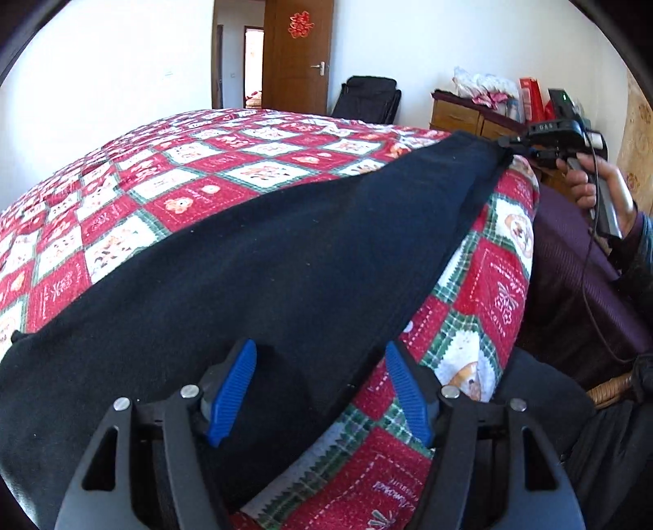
> What depth does the camera see the quilt at x=482, y=294 at, in cm? Answer in JSON.
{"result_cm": 15.8}
> In terms of distance from the camera, does point x=178, y=210 exceed point x=374, y=304? Answer in JSON.
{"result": true}
> Estimate how far from the lens point x=108, y=325 is. In cm, please. Answer in JSON.
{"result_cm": 10.2}
> What's the camera-distance offset of point x=196, y=169 beyond point x=315, y=283, in cm? Answer in JSON.
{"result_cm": 15.4}
> What's the camera's distance to point x=317, y=160, in cm? Answer in JSON.
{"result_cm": 32.7}
> What is the Euclidean distance between point x=317, y=160 and the quilt at x=482, y=294, in cm? Answer in JSON.
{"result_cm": 27.6}
> Estimate the camera's range to point x=466, y=287. In cm, please. Answer in JSON.
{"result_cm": 16.6}
